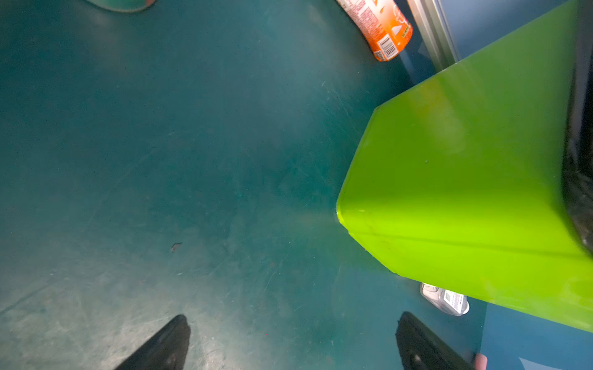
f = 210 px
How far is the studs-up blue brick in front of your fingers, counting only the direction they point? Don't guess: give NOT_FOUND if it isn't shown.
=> NOT_FOUND
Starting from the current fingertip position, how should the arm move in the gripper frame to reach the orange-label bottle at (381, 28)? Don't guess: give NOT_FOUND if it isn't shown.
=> 14.2 centimeters right, 16.8 centimeters up, 33.3 centimeters forward
